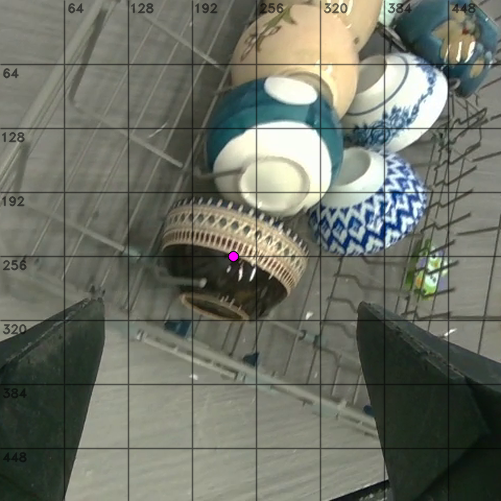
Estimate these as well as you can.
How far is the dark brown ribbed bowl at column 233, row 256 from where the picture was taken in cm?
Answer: 29.1 cm.
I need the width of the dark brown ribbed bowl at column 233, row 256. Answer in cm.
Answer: 10.0 cm.
